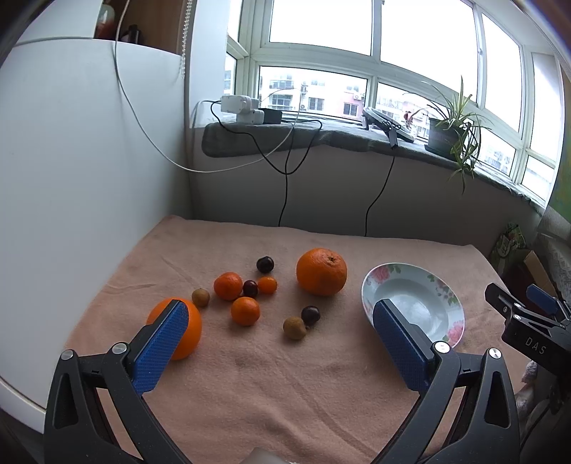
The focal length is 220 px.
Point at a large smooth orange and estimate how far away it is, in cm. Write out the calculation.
Location: (320, 270)
Opposite edges: (296, 272), (347, 272)
Size in the image = 347 - 296 = 51 px
True size ≈ 7.2 cm
Depth = focal length · true size / size in the image = 220 · 7.2 / 51 = 31.1 cm
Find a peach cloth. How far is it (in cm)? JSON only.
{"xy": [324, 398], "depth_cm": 18.4}
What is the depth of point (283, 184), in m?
0.545
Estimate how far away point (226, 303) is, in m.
0.292
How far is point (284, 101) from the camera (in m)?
1.132
